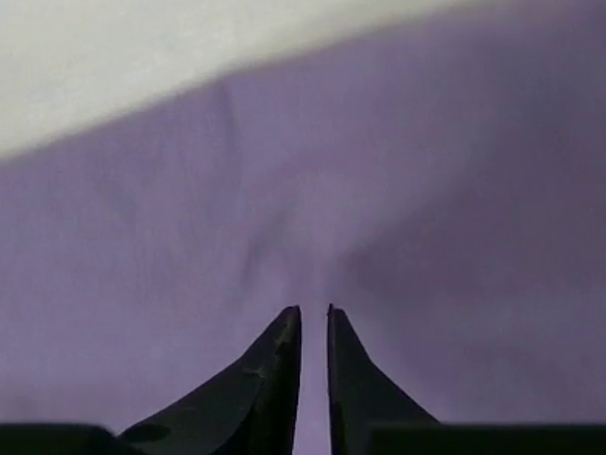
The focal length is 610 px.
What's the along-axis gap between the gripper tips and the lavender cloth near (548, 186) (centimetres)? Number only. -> 2.1
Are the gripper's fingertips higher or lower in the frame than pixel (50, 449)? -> higher
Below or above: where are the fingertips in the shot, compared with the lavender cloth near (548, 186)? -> below
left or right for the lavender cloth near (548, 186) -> right
